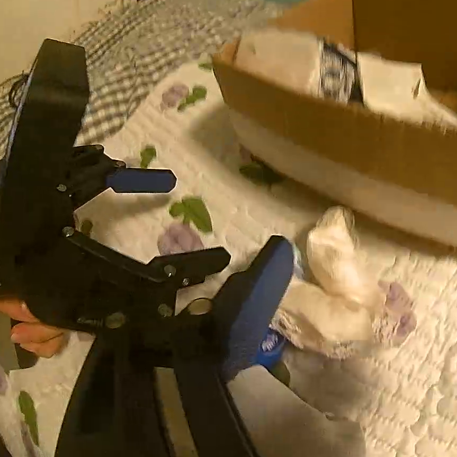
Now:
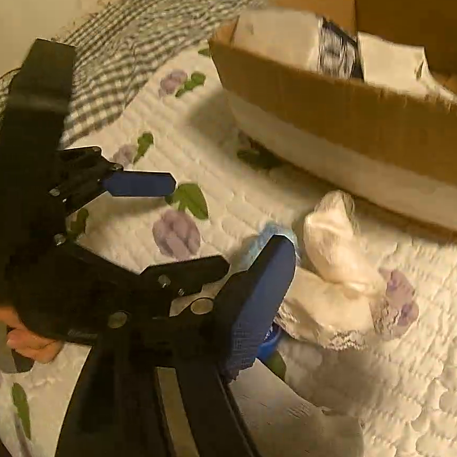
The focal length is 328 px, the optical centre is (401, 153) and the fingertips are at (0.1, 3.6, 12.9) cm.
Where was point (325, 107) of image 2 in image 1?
[326, 129]
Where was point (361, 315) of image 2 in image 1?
[362, 326]
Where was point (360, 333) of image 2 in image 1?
[361, 343]
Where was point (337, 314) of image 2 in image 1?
[339, 324]
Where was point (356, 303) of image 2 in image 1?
[357, 314]
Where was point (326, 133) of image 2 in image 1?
[327, 151]
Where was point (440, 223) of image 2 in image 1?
[436, 238]
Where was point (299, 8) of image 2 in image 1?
[299, 29]
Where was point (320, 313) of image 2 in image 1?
[323, 324]
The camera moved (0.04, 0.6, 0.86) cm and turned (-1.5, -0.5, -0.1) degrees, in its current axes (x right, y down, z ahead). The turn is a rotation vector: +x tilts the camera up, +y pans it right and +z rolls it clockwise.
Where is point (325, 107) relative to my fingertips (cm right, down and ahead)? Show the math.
In image 1: (326, 129)
Lens distortion: small
Corrected for the turn = (326, 129) rotated by (1.5, 0.5, 0.1) degrees = (329, 120)
Shift in y = 120 − 107 = 13 px
Pixels from centre = 120 − 153 = -33 px
Depth = (focal length × move down − pixels from centre × move ahead) ÷ shift = (328 × 0.6 − (-33) × 0.86) ÷ 13 = (196.8 − (-28.38)) ÷ 13 = 225.18 ÷ 13 = 17.3 cm
Right of the camera = (x − centre x) × depth ÷ focal length = (325 − 401) × 17.3 ÷ 328 = -4.0 cm
Down from the camera = (y − centre y) × depth ÷ focal length = (107 − 153) × 17.3 ÷ 328 = -2.4 cm
Offset = (right, down, depth) − fingertips = (-4.0, -2.4, 17.3) − (0.1, 3.6, 12.9) = (-4.1, -6.0, 4.4) cm
Between the fingers? no
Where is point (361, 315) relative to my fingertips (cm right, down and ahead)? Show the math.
In image 1: (362, 326)
Lens distortion: too large to triangulate
Depth ≈ 13.3 cm
Right of the camera ≈ -1.8 cm
Down from the camera ≈ 7.3 cm
Offset = (right, down, depth) − fingertips = (-1.8, 7.3, 13.3) − (0.1, 3.6, 12.9) = (-1.9, 3.7, 0.4) cm
Between the fingers? no
